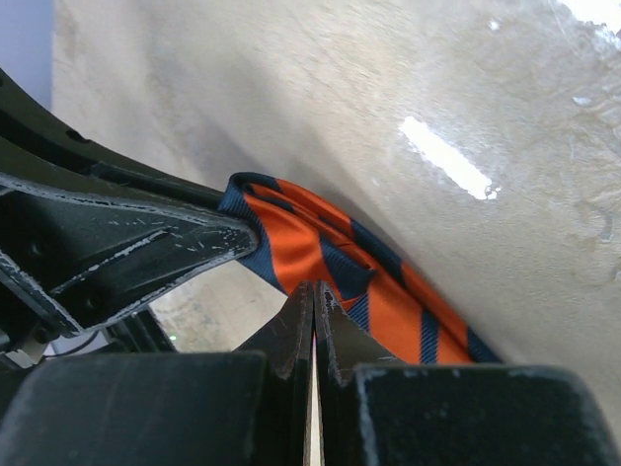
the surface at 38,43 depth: 15 in.
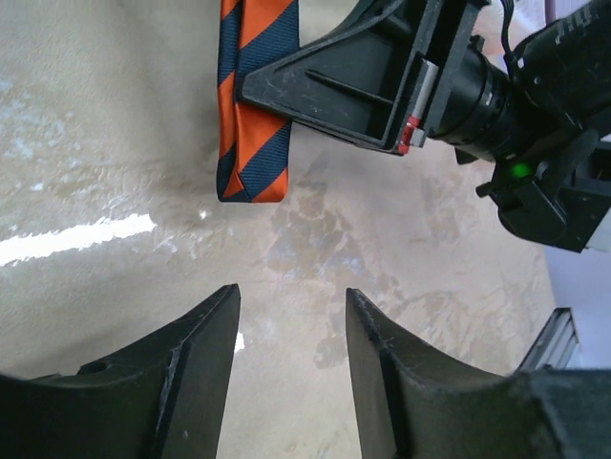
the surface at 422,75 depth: 8 in.
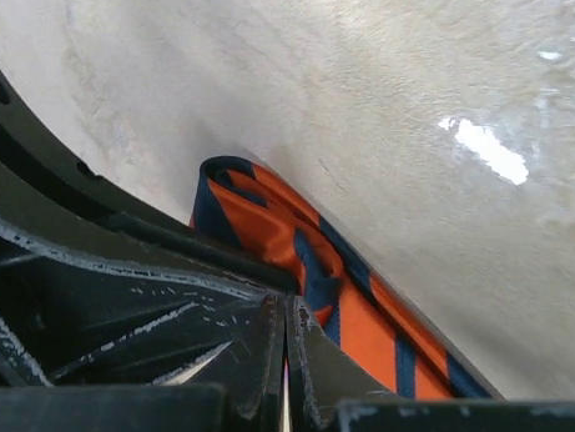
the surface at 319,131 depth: 7 in.
